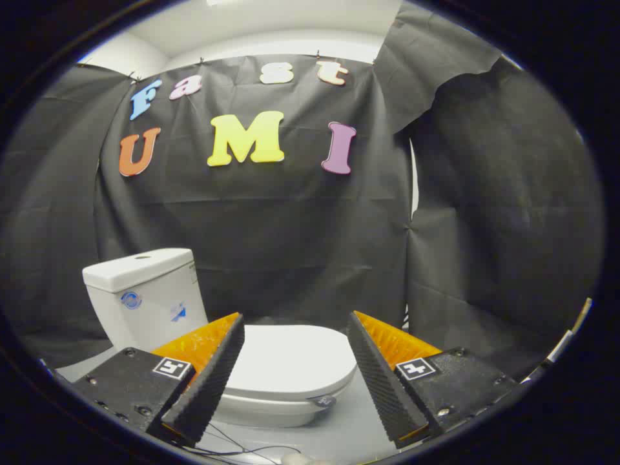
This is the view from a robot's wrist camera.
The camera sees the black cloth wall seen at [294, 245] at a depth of 106.6 centimeters.
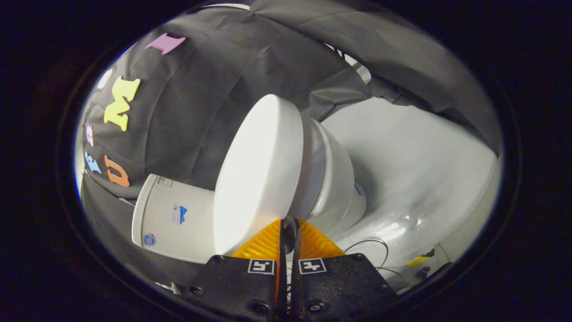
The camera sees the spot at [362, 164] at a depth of 54.4 centimeters.
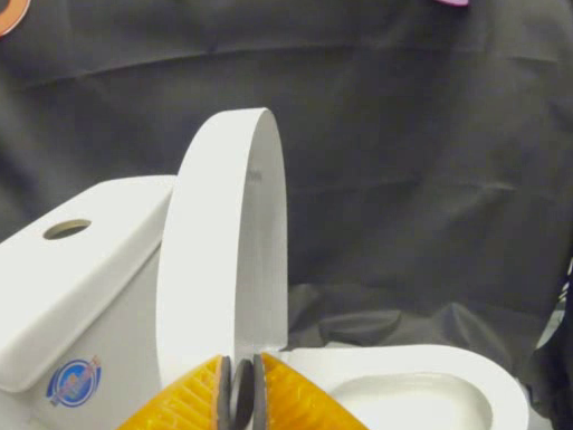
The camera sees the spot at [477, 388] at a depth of 43.9 centimeters.
